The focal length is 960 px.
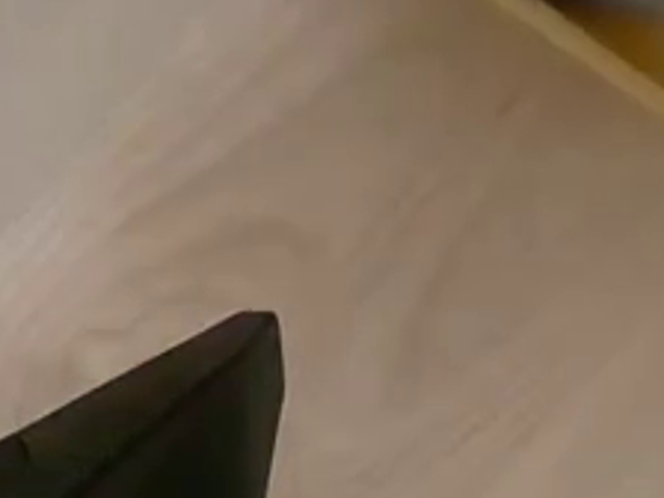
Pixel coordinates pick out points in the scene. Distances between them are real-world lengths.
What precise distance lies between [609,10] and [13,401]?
123 millimetres

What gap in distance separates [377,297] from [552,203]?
1.38 inches

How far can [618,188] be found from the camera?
0.536 feet

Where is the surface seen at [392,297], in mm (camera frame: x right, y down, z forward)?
(11, 8, 171)

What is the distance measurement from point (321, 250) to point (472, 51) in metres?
0.043

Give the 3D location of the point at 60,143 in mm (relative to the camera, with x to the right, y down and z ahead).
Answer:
(-44, -18, 168)

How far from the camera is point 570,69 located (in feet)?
0.516

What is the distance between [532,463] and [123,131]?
0.093 meters

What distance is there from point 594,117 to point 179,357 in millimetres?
93

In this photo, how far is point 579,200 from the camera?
0.164 metres

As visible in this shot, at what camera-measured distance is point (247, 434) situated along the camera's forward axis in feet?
0.318

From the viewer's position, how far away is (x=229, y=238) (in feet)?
0.558

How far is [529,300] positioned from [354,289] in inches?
1.22

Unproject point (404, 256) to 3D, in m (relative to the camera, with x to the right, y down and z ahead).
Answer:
(0.013, 0.001, 0.169)

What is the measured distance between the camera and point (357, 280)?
171 millimetres

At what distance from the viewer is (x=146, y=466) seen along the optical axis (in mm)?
77

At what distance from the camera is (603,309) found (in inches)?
6.67

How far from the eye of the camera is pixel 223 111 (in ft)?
0.540
